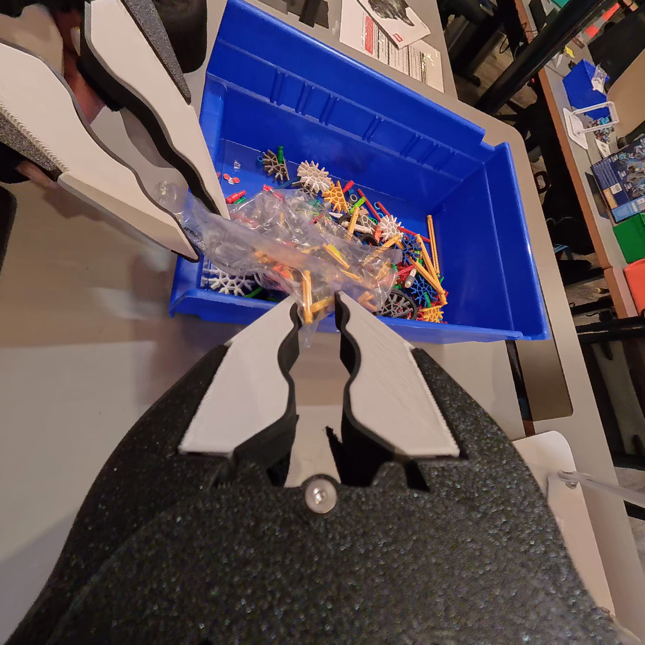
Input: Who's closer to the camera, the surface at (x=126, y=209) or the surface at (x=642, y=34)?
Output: the surface at (x=126, y=209)
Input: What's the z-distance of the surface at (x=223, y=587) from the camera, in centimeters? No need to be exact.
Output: ~4 cm
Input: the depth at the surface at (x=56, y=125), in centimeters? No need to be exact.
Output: ~11 cm
